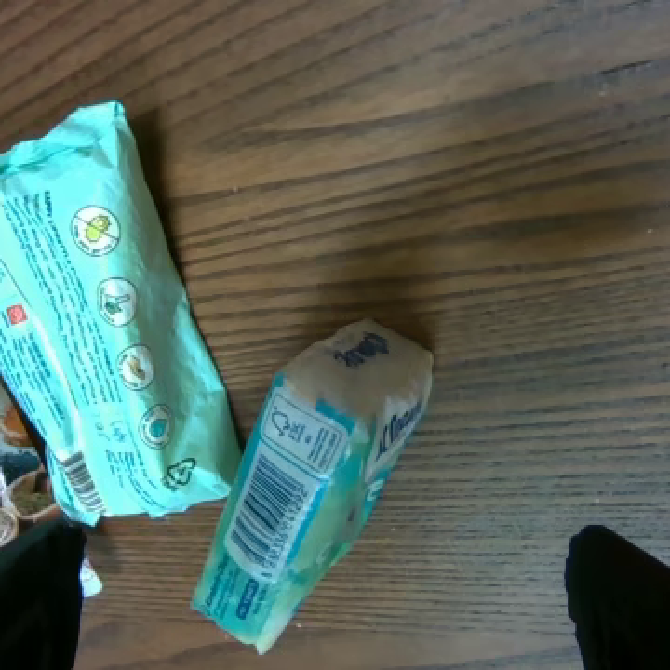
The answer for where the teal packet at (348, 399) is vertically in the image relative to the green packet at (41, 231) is down.
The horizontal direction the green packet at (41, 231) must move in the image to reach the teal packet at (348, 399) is right.
